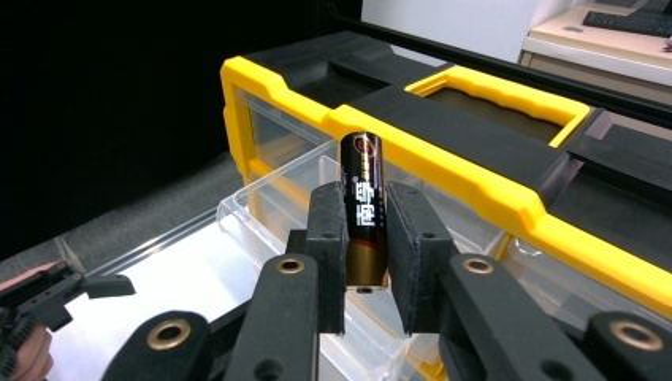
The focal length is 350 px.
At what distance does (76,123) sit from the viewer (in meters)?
1.157

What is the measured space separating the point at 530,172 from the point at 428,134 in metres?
0.057

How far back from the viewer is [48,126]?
1100 mm

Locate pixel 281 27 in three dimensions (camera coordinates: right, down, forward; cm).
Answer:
(-24.1, -73.9, 155.2)

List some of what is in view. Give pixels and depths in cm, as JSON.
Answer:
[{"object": "battery", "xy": [362, 208], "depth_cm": 10.9}]

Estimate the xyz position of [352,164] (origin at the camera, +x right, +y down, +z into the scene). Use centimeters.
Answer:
(0.6, -1.0, 12.2)

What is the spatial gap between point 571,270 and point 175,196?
1711 millimetres

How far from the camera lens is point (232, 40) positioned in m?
1.410

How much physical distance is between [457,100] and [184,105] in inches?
54.39

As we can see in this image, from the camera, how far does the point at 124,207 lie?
1.555 m

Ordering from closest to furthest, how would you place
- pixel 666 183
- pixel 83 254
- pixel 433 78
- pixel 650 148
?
pixel 666 183 < pixel 650 148 < pixel 433 78 < pixel 83 254

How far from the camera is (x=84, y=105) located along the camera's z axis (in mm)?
1144

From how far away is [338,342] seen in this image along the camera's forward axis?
135mm

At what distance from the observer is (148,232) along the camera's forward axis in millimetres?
1448

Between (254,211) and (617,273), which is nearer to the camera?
(617,273)

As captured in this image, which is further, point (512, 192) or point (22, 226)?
point (22, 226)

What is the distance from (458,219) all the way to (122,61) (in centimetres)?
132.7

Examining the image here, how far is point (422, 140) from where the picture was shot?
0.195 m
